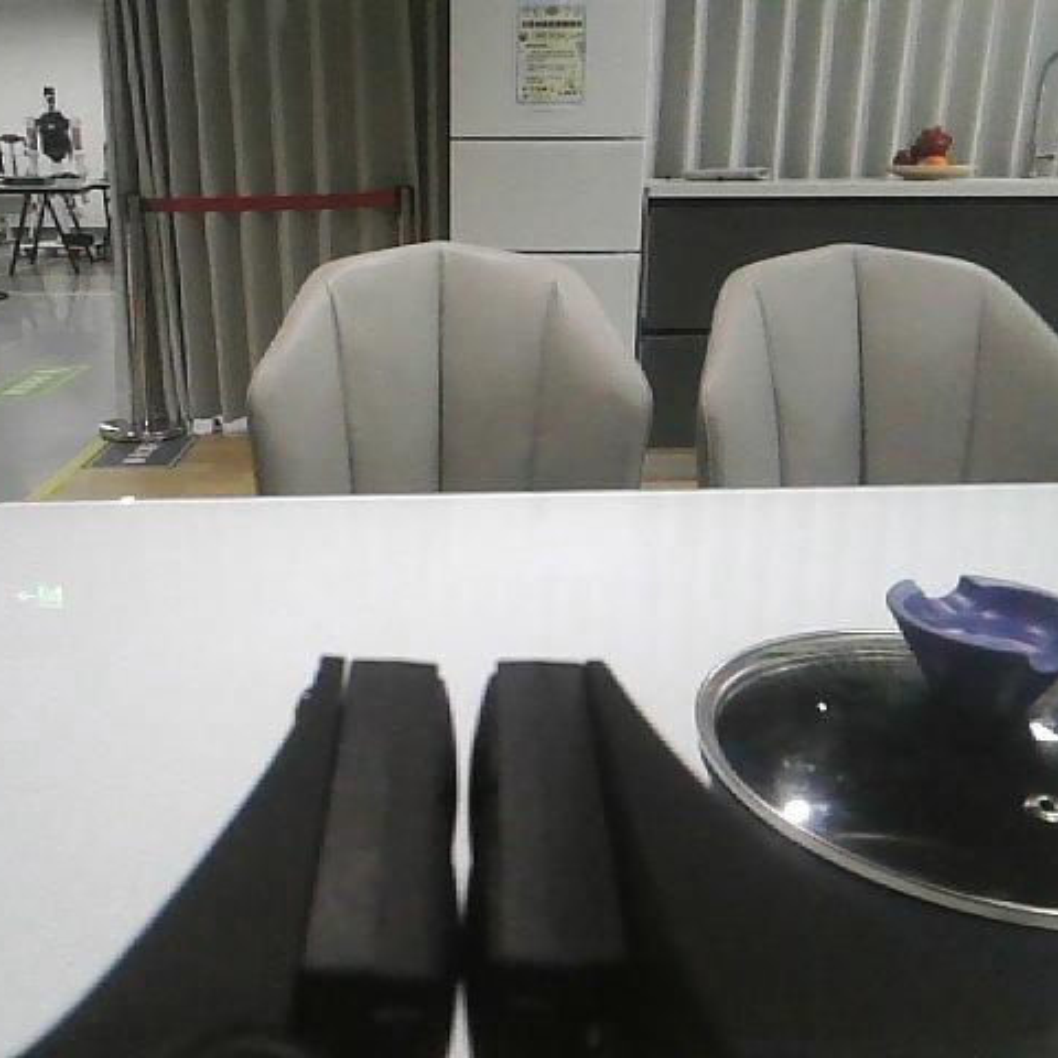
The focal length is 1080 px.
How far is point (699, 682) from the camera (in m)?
0.585
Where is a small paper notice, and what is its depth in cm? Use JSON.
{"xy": [558, 54], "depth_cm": 302.8}
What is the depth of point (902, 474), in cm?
136.4
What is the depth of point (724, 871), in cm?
8.0
